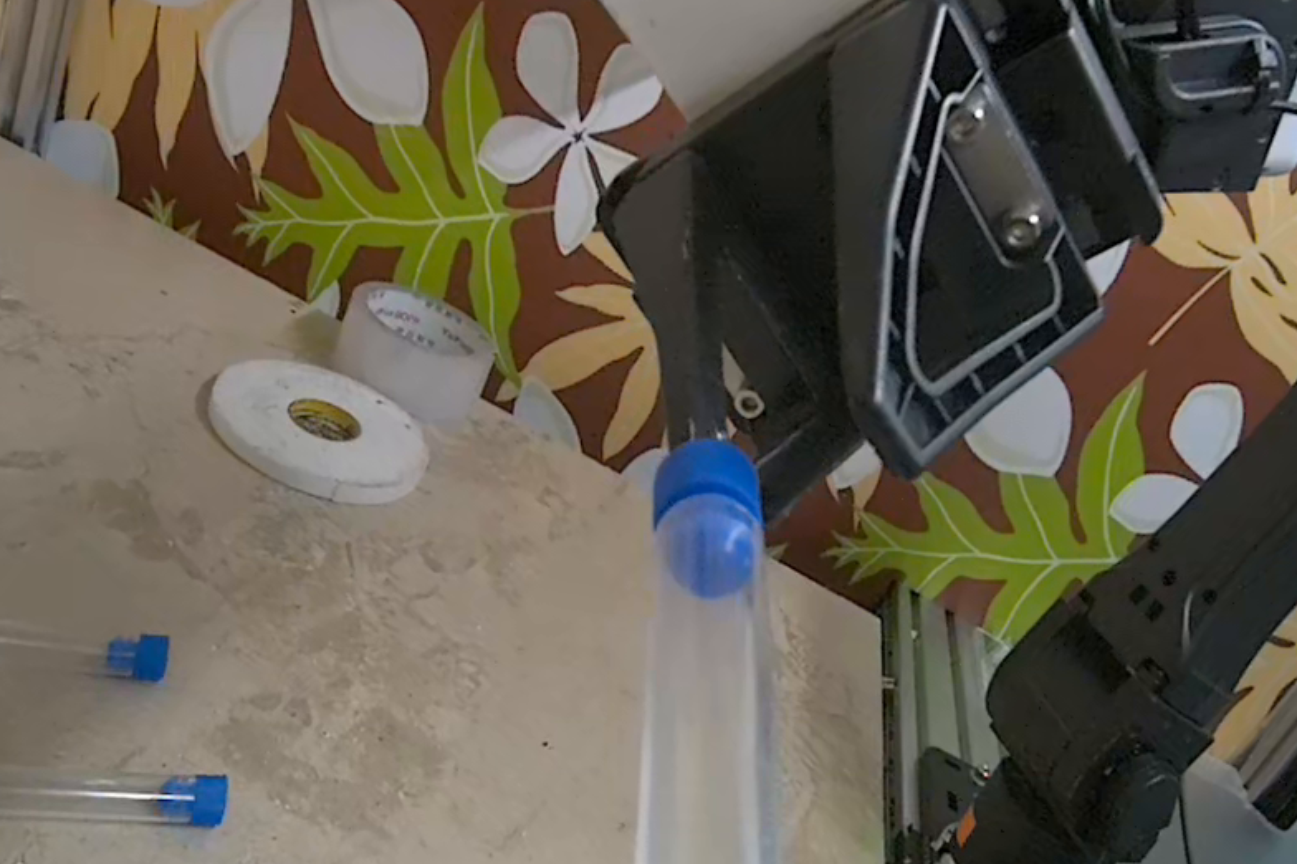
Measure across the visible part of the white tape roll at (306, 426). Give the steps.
Real size ≈ 11.9 cm
Opposite edges: (210, 393), (424, 469)
Size in the image = √((424 − 210)² + (469 − 393)²) = 227 px
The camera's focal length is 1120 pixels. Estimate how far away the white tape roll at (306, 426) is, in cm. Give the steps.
Depth = focal length × real size / size in the image = 1120 × 11.9 / 227 = 58.7 cm
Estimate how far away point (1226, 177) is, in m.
0.300
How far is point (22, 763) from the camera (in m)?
0.378
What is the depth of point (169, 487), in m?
0.537
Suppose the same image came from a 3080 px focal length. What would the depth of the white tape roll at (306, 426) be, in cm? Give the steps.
Depth = focal length × real size / size in the image = 3080 × 11.9 / 227 = 161.5 cm
